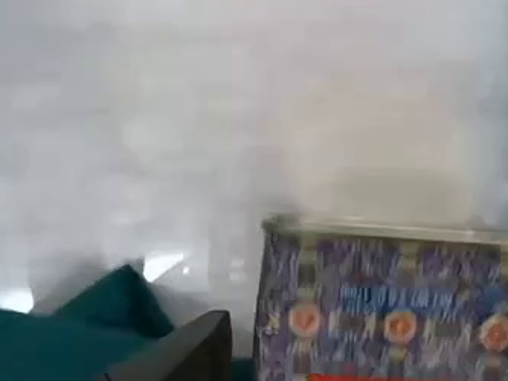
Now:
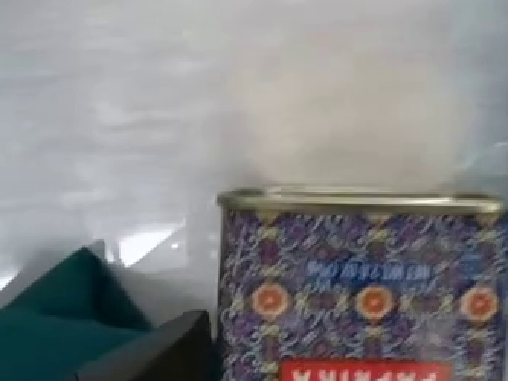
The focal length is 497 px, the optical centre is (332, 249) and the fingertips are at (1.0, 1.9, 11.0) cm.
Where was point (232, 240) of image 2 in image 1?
[273, 262]
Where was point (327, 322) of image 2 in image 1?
[355, 342]
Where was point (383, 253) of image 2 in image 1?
[411, 282]
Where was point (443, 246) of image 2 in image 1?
[466, 278]
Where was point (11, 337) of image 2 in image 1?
[58, 344]
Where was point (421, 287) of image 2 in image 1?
[444, 314]
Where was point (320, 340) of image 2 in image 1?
[348, 359]
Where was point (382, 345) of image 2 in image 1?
[405, 367]
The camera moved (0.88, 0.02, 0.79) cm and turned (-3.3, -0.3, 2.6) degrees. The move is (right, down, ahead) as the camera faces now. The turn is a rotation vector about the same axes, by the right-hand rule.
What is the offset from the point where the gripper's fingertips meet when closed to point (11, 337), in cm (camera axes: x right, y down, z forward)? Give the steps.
Match in image 1: (58, 344)
Lens distortion: small
Corrected for the turn = (58, 344) rotated by (3.3, 0.3, -2.6) degrees = (68, 326)
Disparity in x = 68 - 11 = 57 px
Pixels from centre = 68 - 332 = -264 px
Depth = (focal length · move right - pixels from centre · move ahead) / disparity = (497 · 0.88 - (-264) · 0.79) / 57 = (437.36 - (-208.56)) / 57 = 645.92 / 57 = 11.3 cm
Right of the camera = (x - centre x) · depth / focal length = (11 - 332) · 11.3 / 497 = -7.3 cm
Down from the camera = (y - centre y) · depth / focal length = (337 - 249) · 11.3 / 497 = 2.0 cm
From the fingertips = (right, down, depth) - fingertips = (-7.3, 2.0, 11.3) - (1.0, 1.9, 11.0) = (-8.3, 0.1, 0.3) cm
Between the fingers? no
